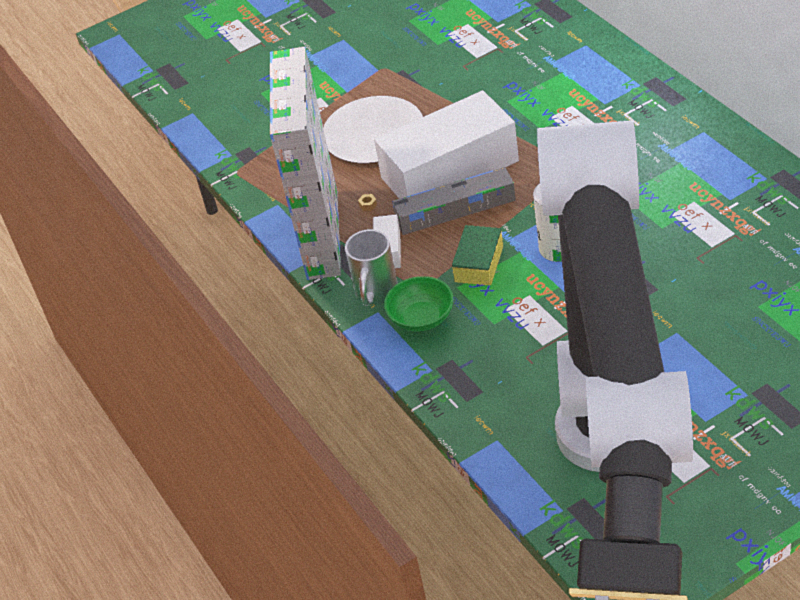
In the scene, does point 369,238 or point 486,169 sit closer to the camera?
point 369,238

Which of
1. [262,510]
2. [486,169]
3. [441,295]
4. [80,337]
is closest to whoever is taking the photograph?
[262,510]

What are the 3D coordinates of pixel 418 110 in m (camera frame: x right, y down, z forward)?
(0.032, -0.328, 2.653)

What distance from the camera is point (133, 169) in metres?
3.798

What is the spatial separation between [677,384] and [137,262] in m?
0.714

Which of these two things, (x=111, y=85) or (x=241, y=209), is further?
(x=111, y=85)

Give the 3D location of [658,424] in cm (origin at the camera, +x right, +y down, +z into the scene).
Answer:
(28.1, 13.5, 166.8)

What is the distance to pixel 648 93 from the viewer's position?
2.624 metres

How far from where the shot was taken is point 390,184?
2531mm

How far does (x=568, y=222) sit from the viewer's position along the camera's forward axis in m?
1.767

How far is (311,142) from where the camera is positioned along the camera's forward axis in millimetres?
2236

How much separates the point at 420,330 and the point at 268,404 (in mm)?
643

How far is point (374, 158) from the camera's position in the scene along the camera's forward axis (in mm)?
2582

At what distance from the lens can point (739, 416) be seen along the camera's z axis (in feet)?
6.936

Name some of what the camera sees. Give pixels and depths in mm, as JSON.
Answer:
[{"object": "mug", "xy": [371, 266], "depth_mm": 2302}, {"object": "sponge", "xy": [477, 255], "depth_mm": 2348}]

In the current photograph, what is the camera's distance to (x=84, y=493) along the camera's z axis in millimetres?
3097

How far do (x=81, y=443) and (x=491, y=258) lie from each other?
1225 millimetres

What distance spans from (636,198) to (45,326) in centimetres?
200.7
